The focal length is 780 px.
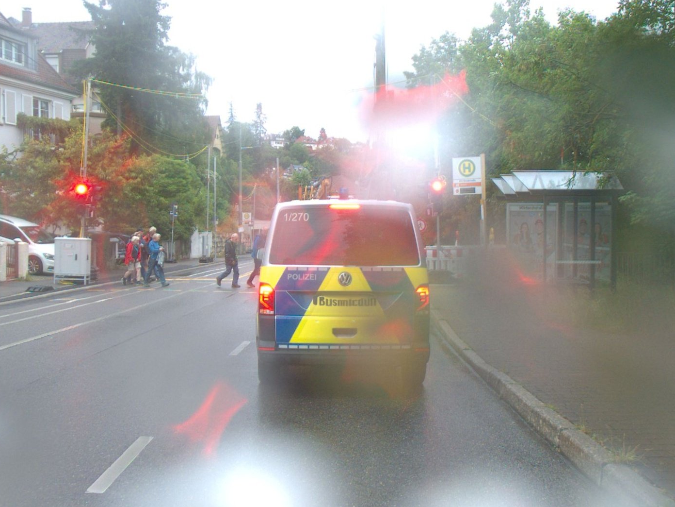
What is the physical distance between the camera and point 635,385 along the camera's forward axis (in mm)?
7700

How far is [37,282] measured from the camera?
79.6 feet

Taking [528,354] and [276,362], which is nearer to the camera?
[276,362]

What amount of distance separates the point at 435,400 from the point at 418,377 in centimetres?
28

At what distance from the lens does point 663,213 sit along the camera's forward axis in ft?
63.2

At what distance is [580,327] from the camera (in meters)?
13.0

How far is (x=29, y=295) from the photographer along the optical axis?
774 inches

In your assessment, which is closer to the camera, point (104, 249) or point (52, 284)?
point (52, 284)

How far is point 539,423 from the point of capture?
658cm

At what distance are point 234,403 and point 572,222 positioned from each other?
46.5 ft

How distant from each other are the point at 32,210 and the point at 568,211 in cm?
1997

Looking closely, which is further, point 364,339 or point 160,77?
point 160,77

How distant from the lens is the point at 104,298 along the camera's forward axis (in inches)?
751

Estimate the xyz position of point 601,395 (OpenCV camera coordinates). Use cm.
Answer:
(242, 124, 723)

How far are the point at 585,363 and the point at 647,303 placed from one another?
464 cm

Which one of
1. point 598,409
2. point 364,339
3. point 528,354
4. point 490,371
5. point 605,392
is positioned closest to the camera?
point 598,409

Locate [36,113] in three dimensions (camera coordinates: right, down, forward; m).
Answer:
(-16.51, -7.30, 42.66)

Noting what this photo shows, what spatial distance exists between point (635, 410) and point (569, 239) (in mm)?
13904

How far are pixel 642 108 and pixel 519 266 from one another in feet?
20.3

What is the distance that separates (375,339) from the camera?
7.90m

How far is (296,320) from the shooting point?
25.9ft

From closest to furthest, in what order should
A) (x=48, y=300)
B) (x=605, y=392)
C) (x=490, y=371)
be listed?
(x=605, y=392) < (x=490, y=371) < (x=48, y=300)

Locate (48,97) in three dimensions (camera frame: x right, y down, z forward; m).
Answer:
(-15.01, -7.70, 40.42)
